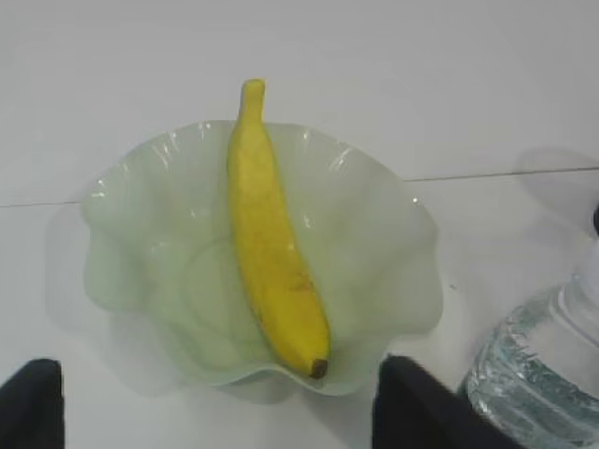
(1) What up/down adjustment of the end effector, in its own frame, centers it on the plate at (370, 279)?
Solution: down by 0.112 m
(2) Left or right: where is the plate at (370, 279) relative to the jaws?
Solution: right
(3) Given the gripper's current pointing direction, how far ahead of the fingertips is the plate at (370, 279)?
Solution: 0.290 m
